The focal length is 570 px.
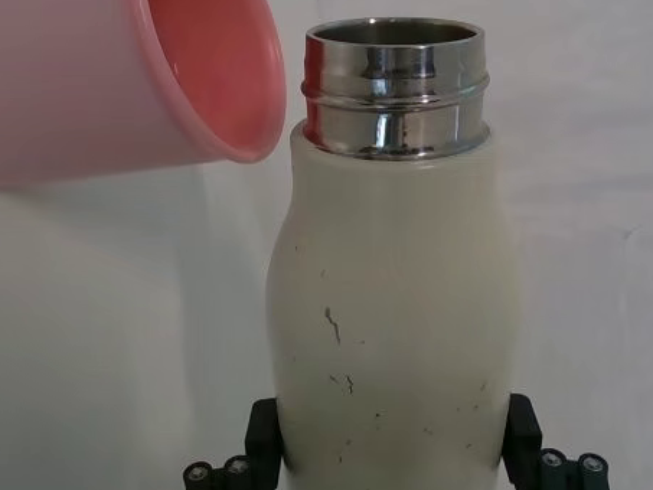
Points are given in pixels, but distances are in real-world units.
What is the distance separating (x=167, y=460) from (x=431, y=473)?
125mm

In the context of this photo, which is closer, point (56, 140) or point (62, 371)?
point (56, 140)

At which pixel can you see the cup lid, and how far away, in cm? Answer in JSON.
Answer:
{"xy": [91, 67], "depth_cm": 12.5}

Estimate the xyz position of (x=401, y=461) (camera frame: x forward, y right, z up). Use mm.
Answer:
(139, 18, -53)

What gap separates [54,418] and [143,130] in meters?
0.10

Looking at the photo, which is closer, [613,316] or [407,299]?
[407,299]

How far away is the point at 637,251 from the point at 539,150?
10.3 centimetres

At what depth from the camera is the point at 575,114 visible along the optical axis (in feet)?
1.33

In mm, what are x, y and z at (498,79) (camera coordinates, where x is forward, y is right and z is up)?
(426, 132, 127)

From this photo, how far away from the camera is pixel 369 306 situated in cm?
12.0

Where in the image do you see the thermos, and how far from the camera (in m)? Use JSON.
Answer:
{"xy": [395, 340], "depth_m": 0.121}

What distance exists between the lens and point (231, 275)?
11.45 inches

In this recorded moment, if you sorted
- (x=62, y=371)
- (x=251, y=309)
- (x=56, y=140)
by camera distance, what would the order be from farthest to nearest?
(x=251, y=309), (x=62, y=371), (x=56, y=140)

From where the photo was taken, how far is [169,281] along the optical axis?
0.803ft

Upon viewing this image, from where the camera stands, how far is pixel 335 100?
0.357 ft

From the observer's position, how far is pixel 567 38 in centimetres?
40.4

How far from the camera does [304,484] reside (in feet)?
0.51

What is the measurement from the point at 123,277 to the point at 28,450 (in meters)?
0.07

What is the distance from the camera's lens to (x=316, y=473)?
5.86 inches
